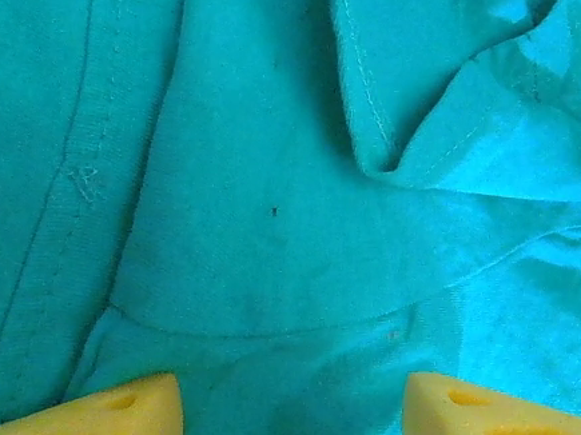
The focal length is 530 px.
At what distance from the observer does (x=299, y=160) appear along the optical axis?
0.105m

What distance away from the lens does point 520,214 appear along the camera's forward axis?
16.3 cm

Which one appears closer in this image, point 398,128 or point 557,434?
point 557,434

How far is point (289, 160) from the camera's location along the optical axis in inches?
4.04

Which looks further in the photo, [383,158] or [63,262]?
[383,158]

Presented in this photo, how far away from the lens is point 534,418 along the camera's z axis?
7.3cm

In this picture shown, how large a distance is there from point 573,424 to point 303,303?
0.158ft

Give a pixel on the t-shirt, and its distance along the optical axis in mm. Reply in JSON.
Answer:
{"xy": [257, 220], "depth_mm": 96}

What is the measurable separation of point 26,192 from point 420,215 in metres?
0.090

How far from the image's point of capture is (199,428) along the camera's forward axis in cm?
9.1

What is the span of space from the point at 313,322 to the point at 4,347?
0.175 feet

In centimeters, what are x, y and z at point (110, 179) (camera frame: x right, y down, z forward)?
(-2.9, -0.6, 8.4)

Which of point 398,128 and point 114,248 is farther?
point 398,128

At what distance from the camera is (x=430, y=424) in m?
0.079

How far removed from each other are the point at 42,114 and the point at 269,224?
4.3 cm

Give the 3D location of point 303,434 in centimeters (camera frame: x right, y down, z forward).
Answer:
(0.3, 4.2, 10.2)

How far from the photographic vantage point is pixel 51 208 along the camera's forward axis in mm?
78

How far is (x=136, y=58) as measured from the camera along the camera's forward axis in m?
0.086
